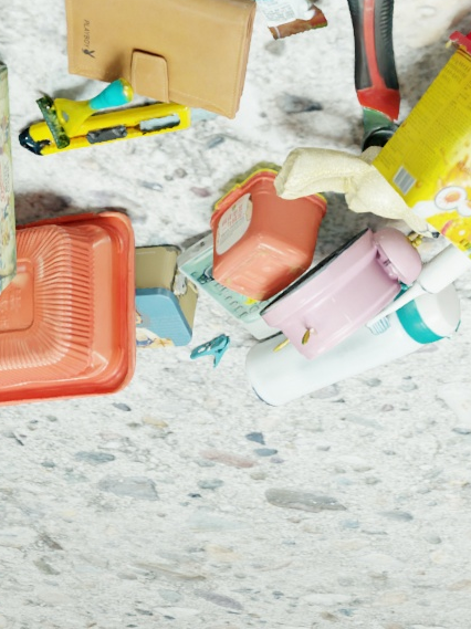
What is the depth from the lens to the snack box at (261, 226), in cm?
84.6
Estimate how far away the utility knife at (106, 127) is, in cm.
80.1
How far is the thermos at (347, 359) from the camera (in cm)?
96.6
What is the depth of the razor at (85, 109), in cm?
74.5
